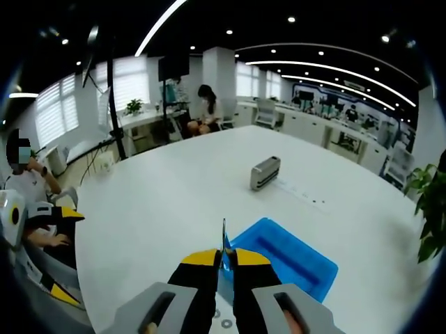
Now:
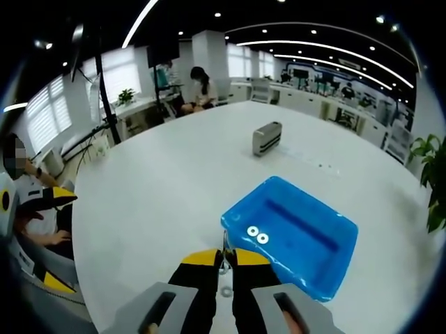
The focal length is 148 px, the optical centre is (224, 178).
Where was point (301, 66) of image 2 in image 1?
[307, 87]
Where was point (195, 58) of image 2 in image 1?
[204, 75]
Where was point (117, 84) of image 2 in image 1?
[127, 92]
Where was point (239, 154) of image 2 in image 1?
[237, 188]
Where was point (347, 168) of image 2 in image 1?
[341, 203]
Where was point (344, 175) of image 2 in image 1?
[337, 210]
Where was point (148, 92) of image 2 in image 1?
[156, 104]
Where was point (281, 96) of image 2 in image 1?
[285, 119]
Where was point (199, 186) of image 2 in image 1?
[198, 217]
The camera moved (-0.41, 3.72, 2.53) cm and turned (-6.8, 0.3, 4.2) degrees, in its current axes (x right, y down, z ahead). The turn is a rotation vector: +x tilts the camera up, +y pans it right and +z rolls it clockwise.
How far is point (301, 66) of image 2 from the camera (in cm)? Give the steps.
Same point in image 1: (307, 87)
Lens distortion: too large to triangulate
Estimated depth ≈ 381.6 cm
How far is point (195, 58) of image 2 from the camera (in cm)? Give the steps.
Same point in image 1: (204, 75)
Lens distortion: too large to triangulate
Estimated depth ≈ 293.9 cm
